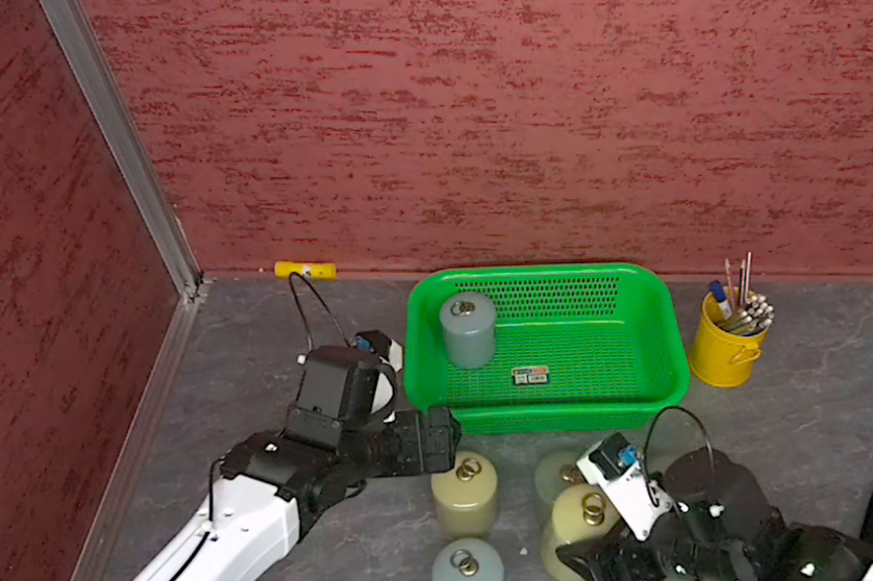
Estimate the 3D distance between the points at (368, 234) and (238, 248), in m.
0.219
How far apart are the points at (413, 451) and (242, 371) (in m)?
0.490
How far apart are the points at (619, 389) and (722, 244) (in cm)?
32.6
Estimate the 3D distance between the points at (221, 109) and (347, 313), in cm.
34.4
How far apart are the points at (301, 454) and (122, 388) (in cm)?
63.2
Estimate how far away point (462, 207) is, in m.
1.167
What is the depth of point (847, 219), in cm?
118.7
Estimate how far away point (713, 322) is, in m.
1.027
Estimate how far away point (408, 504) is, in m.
0.976
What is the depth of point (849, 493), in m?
0.992
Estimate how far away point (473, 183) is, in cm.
112.7
